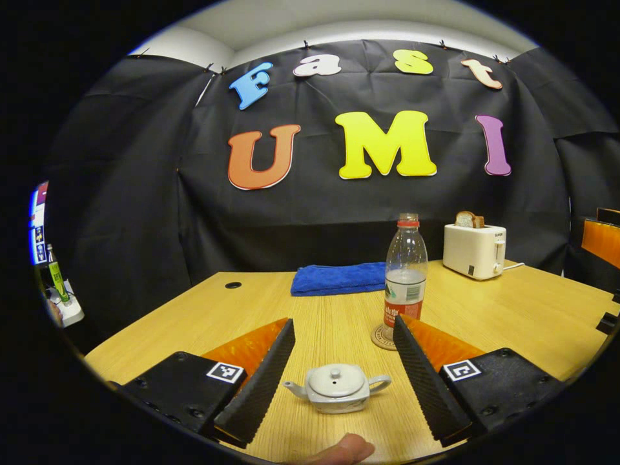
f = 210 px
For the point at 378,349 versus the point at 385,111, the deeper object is the point at 385,111.
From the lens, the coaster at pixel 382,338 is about 27.2cm away.
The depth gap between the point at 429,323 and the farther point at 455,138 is 25.2cm.
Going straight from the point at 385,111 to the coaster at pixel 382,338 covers 78.7cm.
